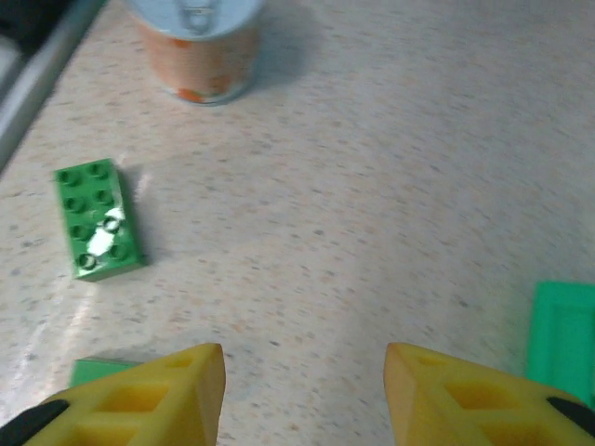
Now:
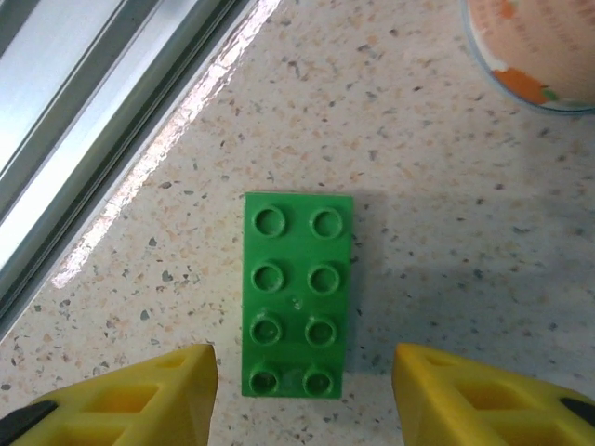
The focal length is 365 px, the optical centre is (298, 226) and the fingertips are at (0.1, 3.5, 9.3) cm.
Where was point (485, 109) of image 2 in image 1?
[181, 112]
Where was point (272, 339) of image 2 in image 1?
[82, 233]
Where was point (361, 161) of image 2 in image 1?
[125, 152]
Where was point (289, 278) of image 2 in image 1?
[86, 204]
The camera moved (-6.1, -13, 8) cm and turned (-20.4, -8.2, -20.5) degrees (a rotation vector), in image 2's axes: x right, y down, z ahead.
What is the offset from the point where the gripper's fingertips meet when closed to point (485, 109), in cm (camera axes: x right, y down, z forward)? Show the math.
Same point in image 1: (181, 112)
Lens distortion: small
Corrected for the turn = (181, 112) rotated by (20.4, 8.2, 20.5) degrees = (298, -81)
Parallax in y = -81 - 109 = -190 px
Pixels from centre = -81 - 226 = -307 px
Depth = (focal length · move down - pixels from centre · move ahead) / parallax = (365 · (-13) - (-307) · 8) / (-190) = (-4745 - (-2456)) / (-190) = -2289 / (-190) = 12.0 cm
Right of the camera = (x - centre x) · depth / focal length = (485 - 298) · 12.0 / 365 = 6.1 cm
Down from the camera = (y - centre y) · depth / focal length = (109 - 226) · 12.0 / 365 = -3.8 cm
Offset = (right, down, depth) - fingertips = (6.1, -3.8, 12.0) - (0.1, 3.5, 9.3) = (6.0, -7.3, 2.7) cm
Between the fingers? no
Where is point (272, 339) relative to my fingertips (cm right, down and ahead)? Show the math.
Same point in image 1: (82, 233)
Lens distortion: small
Corrected for the turn = (82, 233) rotated by (20.4, 8.2, 20.5) degrees = (165, 34)
Parallax in y = 34 - 339 = -305 px
Pixels from centre = 34 - 226 = -192 px
Depth = (focal length · move down - pixels from centre · move ahead) / parallax = (365 · (-13) - (-192) · 8) / (-305) = (-4745 - (-1536)) / (-305) = -3209 / (-305) = 10.5 cm
Right of the camera = (x - centre x) · depth / focal length = (272 - 298) · 10.5 / 365 = -0.7 cm
Down from the camera = (y - centre y) · depth / focal length = (339 - 226) · 10.5 / 365 = 3.3 cm
Offset = (right, down, depth) - fingertips = (-0.7, 3.3, 10.5) - (0.1, 3.5, 9.3) = (-0.8, -0.2, 1.2) cm
Between the fingers? maybe
